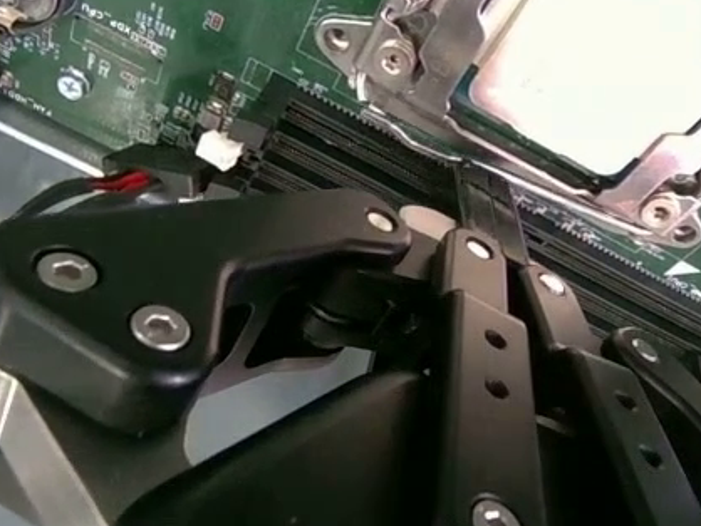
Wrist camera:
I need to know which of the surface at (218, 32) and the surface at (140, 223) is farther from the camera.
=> surface at (218, 32)
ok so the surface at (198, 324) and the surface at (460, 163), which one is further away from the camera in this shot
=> surface at (460, 163)
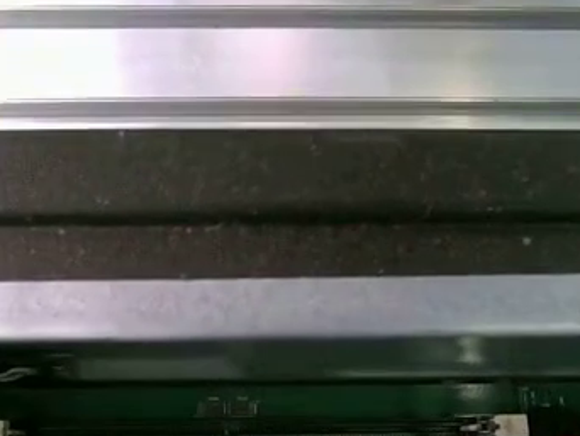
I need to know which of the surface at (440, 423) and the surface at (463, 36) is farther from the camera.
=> surface at (463, 36)
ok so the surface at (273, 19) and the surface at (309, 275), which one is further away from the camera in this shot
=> surface at (273, 19)
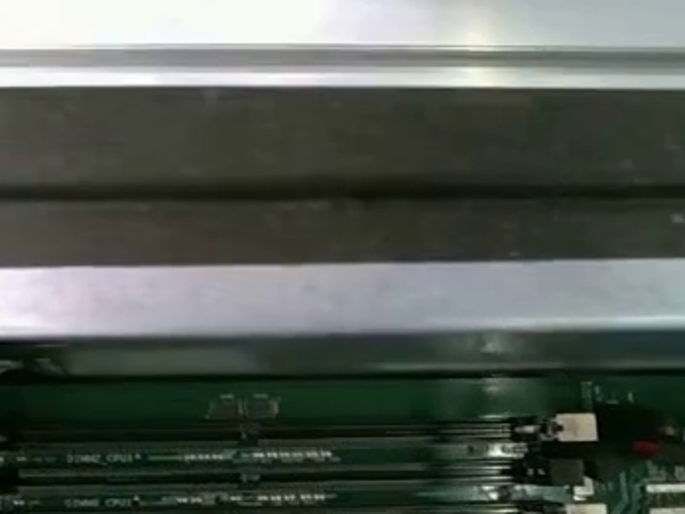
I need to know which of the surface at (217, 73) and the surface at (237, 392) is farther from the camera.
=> surface at (217, 73)
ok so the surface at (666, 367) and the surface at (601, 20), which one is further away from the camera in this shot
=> surface at (601, 20)
